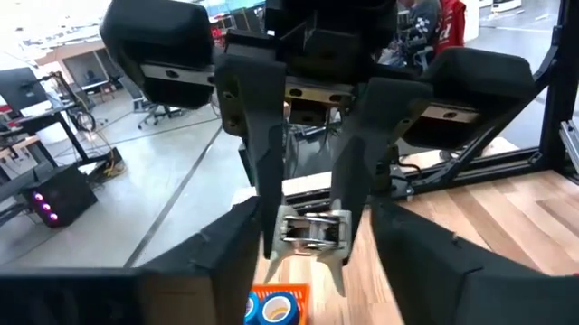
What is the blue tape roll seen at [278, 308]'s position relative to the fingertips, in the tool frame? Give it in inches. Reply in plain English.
1.2 inches left, 11.8 inches down and 9.6 inches forward to reach the blue tape roll seen at [278, 308].
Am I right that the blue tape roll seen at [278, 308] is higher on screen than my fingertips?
No.
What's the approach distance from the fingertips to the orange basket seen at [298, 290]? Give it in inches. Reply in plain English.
Roughly 10.7 inches ahead of the tips.
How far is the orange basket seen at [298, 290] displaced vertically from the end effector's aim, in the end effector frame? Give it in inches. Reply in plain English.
Nudge it 11.4 inches down.
